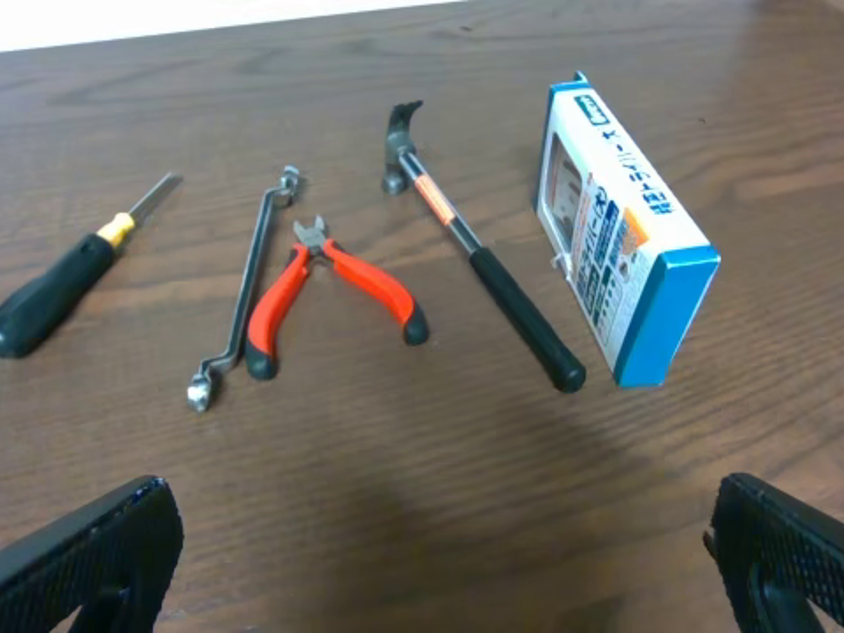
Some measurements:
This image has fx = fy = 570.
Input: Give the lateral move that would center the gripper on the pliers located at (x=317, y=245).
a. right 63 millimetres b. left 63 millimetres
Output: b
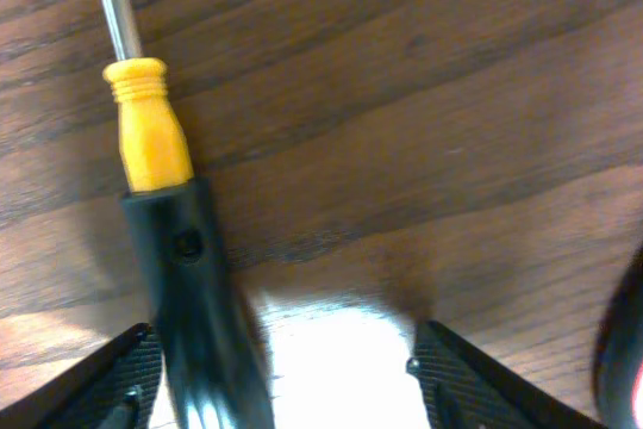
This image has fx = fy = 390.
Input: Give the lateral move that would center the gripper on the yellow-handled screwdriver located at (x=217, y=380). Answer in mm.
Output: left 13 millimetres
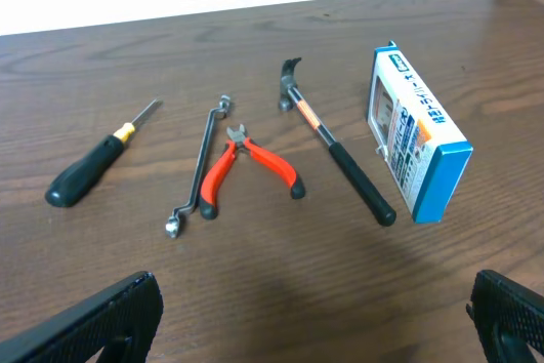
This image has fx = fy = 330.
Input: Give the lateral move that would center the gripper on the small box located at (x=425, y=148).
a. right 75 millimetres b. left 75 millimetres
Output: a
